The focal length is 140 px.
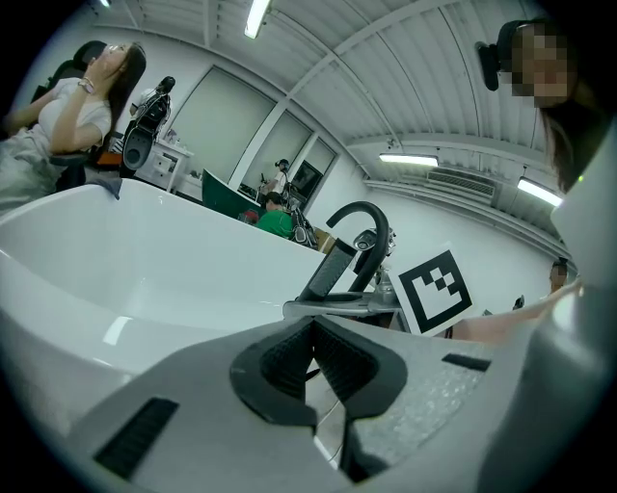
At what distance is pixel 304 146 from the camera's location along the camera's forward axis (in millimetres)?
2999

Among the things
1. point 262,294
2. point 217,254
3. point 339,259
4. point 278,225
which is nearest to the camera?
point 339,259

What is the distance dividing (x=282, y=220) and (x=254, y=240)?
27.40 inches

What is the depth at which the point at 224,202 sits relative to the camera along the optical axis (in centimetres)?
208.7

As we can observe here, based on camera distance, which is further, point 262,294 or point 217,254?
point 262,294

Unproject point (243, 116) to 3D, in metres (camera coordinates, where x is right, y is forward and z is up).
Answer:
(-1.327, 2.175, 2.554)

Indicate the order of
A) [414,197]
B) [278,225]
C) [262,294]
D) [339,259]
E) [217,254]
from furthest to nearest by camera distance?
[414,197] → [278,225] → [262,294] → [217,254] → [339,259]

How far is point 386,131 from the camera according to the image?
214.5 centimetres

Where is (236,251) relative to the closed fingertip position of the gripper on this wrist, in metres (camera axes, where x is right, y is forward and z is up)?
(-0.402, 0.619, 0.018)

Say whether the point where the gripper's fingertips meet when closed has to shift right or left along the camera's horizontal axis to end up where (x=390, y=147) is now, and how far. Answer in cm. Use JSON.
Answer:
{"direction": "right", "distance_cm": 158.4}

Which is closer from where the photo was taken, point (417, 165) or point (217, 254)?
point (217, 254)

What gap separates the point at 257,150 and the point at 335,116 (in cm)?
177.7

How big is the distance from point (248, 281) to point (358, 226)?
3.823 meters

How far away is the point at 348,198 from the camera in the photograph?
3958mm

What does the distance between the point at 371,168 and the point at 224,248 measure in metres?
4.238

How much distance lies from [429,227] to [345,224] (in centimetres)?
225.6

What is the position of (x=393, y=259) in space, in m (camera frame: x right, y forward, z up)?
(1.967, 3.151, -0.337)

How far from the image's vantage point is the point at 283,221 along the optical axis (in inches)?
57.48

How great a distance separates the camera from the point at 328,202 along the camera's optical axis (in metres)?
3.730

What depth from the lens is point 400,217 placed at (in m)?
3.267

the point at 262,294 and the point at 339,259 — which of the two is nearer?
the point at 339,259

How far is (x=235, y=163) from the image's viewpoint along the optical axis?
2.561m

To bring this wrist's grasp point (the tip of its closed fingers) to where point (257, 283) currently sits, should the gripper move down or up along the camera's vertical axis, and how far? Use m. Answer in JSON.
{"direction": "down", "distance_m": 0.176}

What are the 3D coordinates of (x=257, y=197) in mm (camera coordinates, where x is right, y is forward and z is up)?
(-1141, 2985, 1036)

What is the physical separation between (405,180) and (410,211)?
784mm

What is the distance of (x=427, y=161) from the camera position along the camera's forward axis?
1831 millimetres

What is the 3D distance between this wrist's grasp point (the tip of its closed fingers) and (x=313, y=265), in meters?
1.011
